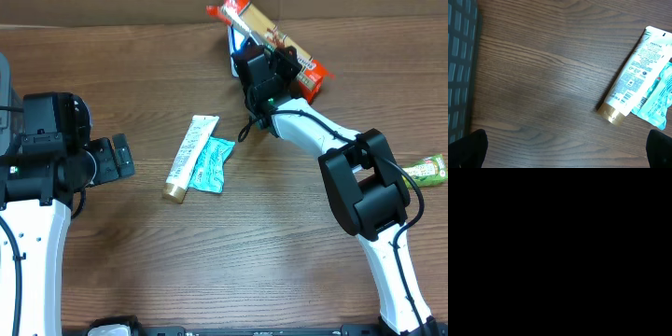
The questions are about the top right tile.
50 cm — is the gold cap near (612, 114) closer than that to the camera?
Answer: yes
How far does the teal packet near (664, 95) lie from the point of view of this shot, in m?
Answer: 0.276 m
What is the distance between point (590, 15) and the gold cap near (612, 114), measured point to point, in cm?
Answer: 20.5 cm
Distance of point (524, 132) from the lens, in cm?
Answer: 31.0 cm
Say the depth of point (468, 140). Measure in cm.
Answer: 7.9 cm
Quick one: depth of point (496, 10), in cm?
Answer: 31.2 cm
